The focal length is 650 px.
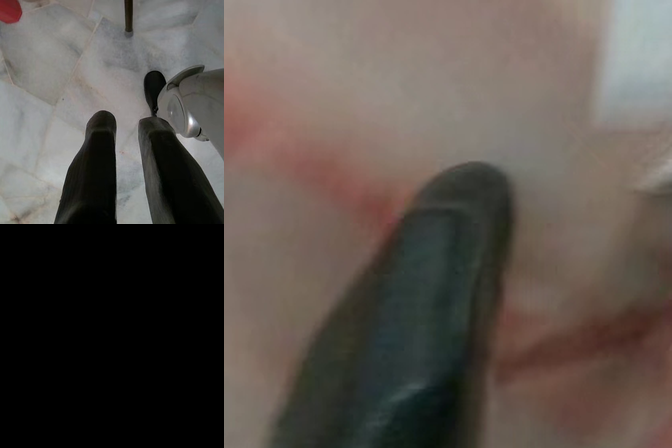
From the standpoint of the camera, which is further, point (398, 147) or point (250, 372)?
point (250, 372)

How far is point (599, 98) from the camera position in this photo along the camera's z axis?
9.7 centimetres

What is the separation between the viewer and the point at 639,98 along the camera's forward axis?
0.317ft

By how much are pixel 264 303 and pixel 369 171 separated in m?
0.03

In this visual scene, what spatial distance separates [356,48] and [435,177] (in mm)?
23

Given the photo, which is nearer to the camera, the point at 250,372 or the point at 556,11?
the point at 556,11

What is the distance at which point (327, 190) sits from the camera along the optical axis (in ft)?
0.35

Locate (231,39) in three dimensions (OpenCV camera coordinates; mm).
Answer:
(-30, -26, 94)

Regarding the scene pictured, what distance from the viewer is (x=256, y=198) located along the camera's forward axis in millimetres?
106

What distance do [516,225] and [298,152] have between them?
37 mm

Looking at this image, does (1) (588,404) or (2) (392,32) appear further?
(1) (588,404)

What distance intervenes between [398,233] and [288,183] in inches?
0.92

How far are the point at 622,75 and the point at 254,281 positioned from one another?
0.227 feet

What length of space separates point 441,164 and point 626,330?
0.05m

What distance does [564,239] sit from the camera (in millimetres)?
110

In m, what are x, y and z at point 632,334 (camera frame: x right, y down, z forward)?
(0.036, 0.022, 0.122)

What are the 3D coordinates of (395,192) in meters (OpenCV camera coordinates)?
(-0.008, -0.005, 0.106)

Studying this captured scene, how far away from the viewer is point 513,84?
3.83 inches

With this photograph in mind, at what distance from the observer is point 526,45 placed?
9.4 cm

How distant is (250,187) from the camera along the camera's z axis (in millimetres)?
105

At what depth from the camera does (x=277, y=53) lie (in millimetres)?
95
